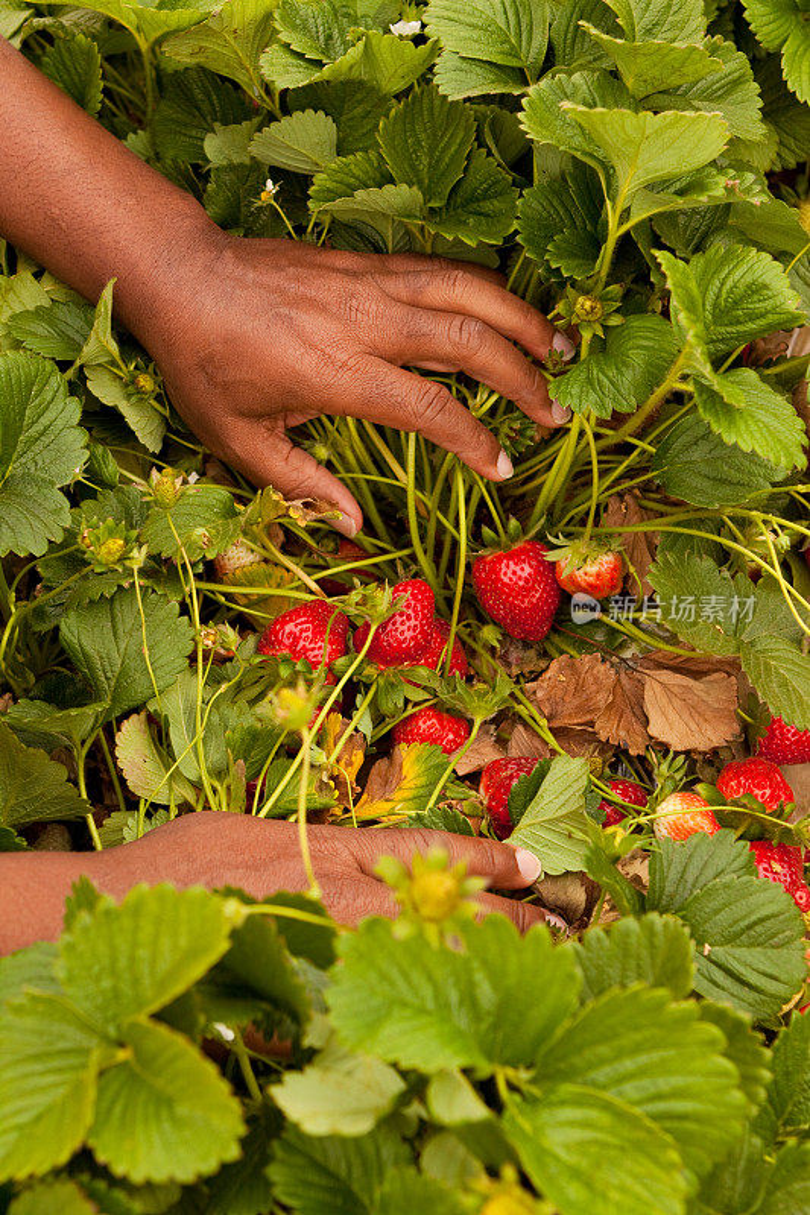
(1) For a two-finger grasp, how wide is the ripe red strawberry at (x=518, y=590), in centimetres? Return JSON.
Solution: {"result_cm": 3.4}
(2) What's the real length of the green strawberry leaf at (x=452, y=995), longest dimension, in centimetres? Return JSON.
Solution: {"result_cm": 6.5}
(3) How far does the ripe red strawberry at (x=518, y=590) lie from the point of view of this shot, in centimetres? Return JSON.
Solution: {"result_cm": 60.0}
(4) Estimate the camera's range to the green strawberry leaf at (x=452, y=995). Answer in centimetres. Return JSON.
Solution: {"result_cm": 37.0}
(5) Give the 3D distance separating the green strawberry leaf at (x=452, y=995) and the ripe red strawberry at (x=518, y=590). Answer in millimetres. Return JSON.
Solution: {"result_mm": 257}
